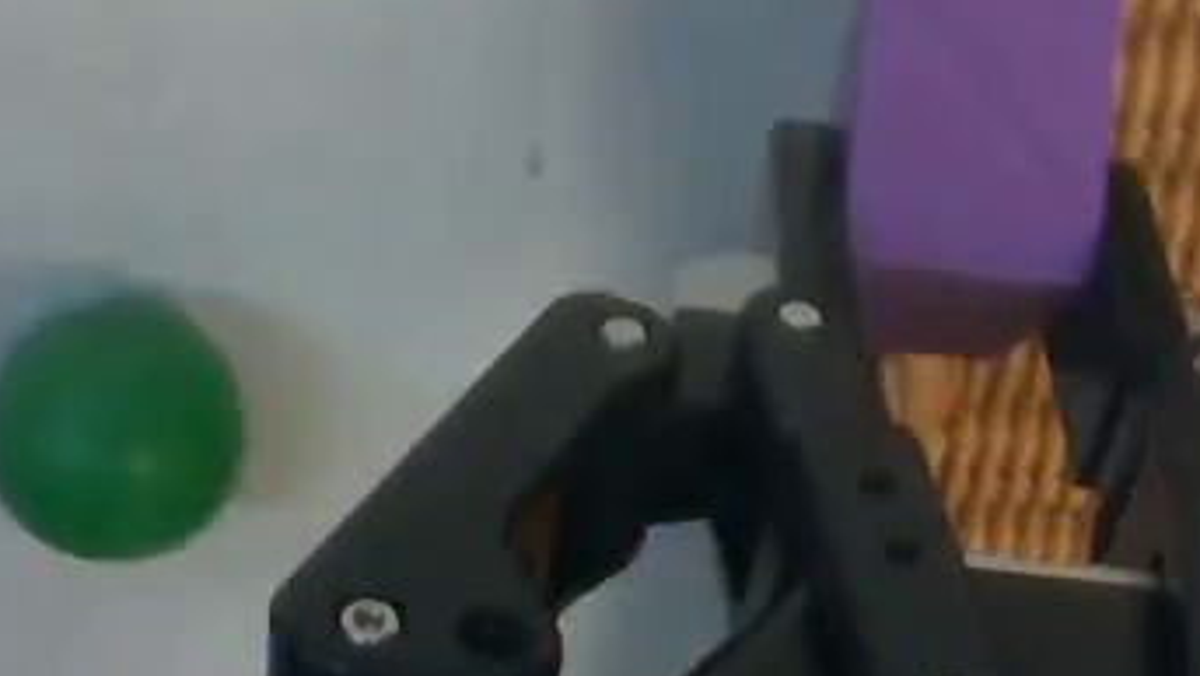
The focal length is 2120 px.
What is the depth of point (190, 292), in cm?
36.7
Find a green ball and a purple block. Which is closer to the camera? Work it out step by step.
Green ball: pixel (117, 418), depth ≈ 34.1 cm
Purple block: pixel (977, 110), depth ≈ 21.8 cm
Depths: 21.8 < 34.1
Closer: purple block
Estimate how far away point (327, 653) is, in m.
0.15
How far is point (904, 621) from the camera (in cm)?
14.7
